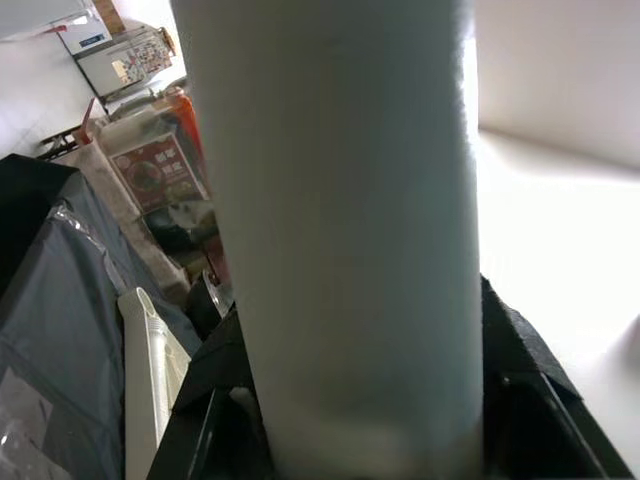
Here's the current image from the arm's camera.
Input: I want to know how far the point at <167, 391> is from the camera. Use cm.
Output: 55.5 centimeters from the camera.
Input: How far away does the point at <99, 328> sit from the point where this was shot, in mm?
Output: About 535 millimeters.
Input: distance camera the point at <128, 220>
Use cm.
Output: It's roughly 121.9 centimeters from the lens.
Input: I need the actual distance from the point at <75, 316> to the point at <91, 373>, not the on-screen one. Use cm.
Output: Approximately 7.6 centimeters.
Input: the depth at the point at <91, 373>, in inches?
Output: The camera is 18.1 inches from the point at <91, 373>.
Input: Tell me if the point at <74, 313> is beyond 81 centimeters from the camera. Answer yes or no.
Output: No
